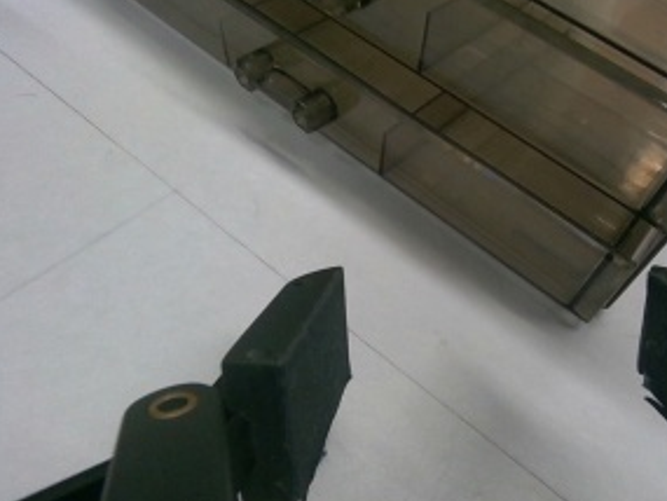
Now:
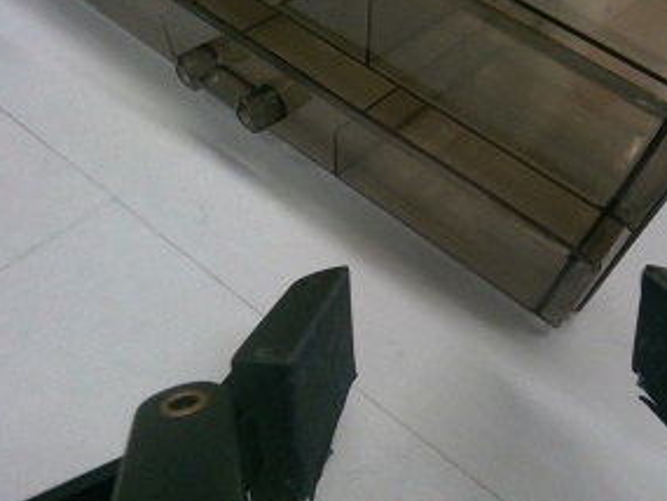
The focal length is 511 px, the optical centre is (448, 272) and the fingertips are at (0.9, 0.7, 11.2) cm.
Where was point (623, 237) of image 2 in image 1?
[655, 238]
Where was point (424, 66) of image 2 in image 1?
[468, 72]
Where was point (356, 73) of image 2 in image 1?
[405, 79]
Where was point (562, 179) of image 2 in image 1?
[599, 182]
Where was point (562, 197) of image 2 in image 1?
[598, 199]
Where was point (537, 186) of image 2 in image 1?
[573, 188]
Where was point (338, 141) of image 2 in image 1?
[386, 142]
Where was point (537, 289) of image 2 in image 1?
[571, 285]
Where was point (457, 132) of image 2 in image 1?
[496, 133]
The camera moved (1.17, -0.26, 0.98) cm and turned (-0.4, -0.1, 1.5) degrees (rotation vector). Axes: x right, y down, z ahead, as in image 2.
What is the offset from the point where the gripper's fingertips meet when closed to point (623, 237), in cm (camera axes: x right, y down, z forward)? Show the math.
In image 1: (655, 238)
Lens distortion: small
With the camera's turn undone = (655, 238) rotated by (0.4, 0.1, -1.5) degrees = (655, 229)
Disparity in x = 655 - 623 = 32 px
Pixels from centre = 655 - 448 = 207 px
Depth = (focal length · move right - pixels from centre · move ahead) / disparity = (511 · 1.17 - 207 · 0.98) / 32 = (597.87 - 202.86) / 32 = 395.01 / 32 = 12.3 cm
Right of the camera = (x - centre x) · depth / focal length = (623 - 448) · 12.3 / 511 = 4.2 cm
Down from the camera = (y - centre y) · depth / focal length = (237 - 272) · 12.3 / 511 = -0.8 cm
From the fingertips = (right, down, depth) - fingertips = (4.2, -0.8, 12.3) - (0.9, 0.7, 11.2) = (3.3, -1.5, 1.1) cm
Between the fingers? maybe
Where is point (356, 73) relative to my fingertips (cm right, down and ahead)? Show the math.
In image 1: (405, 79)
Lens distortion: small
With the camera's turn undone = (405, 79) rotated by (0.4, 0.1, -1.5) degrees = (401, 76)
Disparity in x = 401 - 356 = 45 px
Pixels from centre = 401 - 448 = -47 px
Depth = (focal length · move right - pixels from centre · move ahead) / disparity = (511 · 1.17 - (-47) · 0.98) / 45 = (597.87 - (-46.06)) / 45 = 643.93 / 45 = 14.3 cm
Right of the camera = (x - centre x) · depth / focal length = (356 - 448) · 14.3 / 511 = -2.6 cm
Down from the camera = (y - centre y) · depth / focal length = (73 - 272) · 14.3 / 511 = -5.6 cm
From the fingertips = (right, down, depth) - fingertips = (-2.6, -5.6, 14.3) - (0.9, 0.7, 11.2) = (-3.5, -6.3, 3.1) cm
Between the fingers? no
